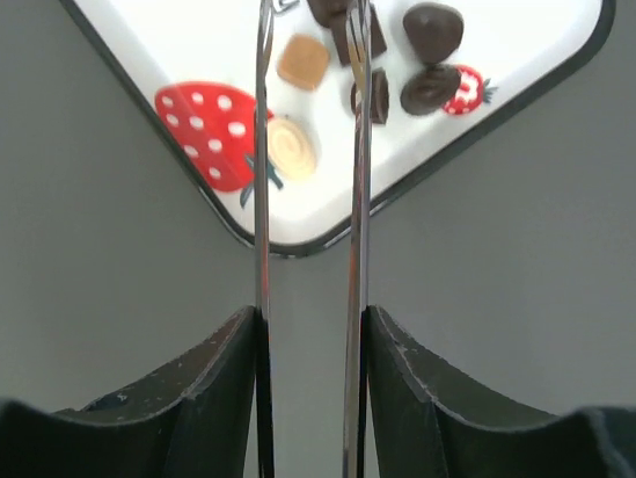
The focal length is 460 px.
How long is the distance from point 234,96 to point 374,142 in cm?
8.6

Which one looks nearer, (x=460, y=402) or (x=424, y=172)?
(x=460, y=402)

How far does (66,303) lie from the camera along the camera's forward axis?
0.270m

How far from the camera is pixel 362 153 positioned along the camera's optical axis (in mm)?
269

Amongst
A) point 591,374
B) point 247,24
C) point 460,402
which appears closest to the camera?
point 460,402

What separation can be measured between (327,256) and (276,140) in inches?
2.94

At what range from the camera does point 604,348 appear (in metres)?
0.290

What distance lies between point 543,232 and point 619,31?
0.131m

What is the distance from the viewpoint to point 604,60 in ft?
0.916

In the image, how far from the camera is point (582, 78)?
0.915 feet

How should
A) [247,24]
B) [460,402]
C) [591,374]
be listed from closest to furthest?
[460,402] < [247,24] < [591,374]

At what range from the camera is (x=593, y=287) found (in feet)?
0.942

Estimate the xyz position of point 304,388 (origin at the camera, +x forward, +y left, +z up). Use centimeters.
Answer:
(28.0, 0.9, -9.3)

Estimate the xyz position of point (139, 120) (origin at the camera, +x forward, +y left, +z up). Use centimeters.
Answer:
(26.6, 10.4, 6.9)

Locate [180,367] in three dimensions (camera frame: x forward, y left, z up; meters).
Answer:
(0.092, 0.028, -0.026)

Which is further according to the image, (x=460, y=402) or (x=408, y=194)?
(x=408, y=194)

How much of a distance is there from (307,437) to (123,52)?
0.253 m

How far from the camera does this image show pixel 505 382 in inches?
11.30

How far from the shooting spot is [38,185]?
265mm

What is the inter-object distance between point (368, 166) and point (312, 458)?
0.186 metres

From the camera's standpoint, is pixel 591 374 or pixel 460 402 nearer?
pixel 460 402

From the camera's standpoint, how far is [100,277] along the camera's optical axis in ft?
0.886

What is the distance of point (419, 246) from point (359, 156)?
66 millimetres
